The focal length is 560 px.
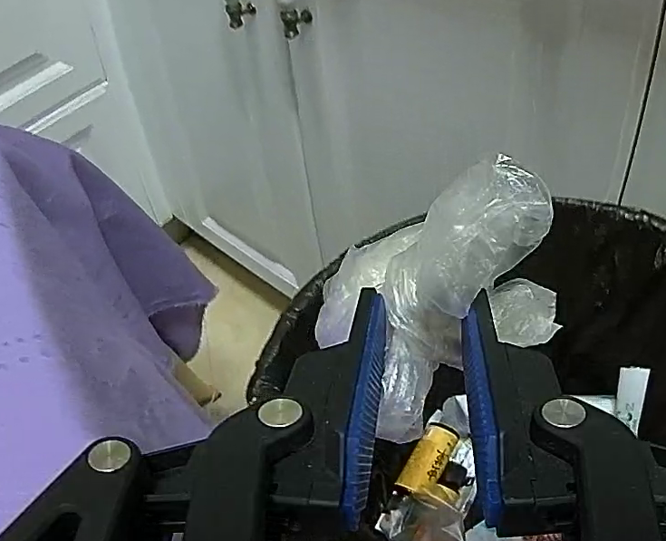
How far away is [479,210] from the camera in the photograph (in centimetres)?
12.0

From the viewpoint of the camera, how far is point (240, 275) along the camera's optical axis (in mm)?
1008

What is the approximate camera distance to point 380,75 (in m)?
0.46

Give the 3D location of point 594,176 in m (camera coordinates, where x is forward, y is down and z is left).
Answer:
(0.378, -0.066, -0.193)

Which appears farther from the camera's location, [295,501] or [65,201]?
[65,201]

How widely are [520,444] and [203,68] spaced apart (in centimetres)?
65.0

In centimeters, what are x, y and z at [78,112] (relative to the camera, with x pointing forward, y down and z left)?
(78.2, -22.3, 40.4)

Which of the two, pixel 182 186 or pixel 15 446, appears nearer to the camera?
pixel 15 446

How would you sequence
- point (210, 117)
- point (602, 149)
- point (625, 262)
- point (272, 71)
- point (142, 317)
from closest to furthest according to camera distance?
point (625, 262), point (602, 149), point (142, 317), point (272, 71), point (210, 117)

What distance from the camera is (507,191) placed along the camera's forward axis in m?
0.12

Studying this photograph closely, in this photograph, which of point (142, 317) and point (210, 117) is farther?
point (210, 117)

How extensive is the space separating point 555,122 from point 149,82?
2.025ft

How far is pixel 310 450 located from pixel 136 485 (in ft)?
0.09

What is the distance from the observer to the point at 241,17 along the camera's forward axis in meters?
0.52

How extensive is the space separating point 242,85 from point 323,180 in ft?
0.46

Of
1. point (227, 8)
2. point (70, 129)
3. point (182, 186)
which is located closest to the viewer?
point (227, 8)

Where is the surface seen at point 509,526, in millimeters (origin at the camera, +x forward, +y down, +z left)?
(71, 38, -23)

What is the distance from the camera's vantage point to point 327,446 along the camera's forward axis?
0.268ft

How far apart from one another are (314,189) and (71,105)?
0.43m

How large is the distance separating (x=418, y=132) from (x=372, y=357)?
39.9cm

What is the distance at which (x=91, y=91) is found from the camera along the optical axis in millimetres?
784

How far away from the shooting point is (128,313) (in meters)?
0.41

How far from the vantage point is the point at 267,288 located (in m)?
0.99
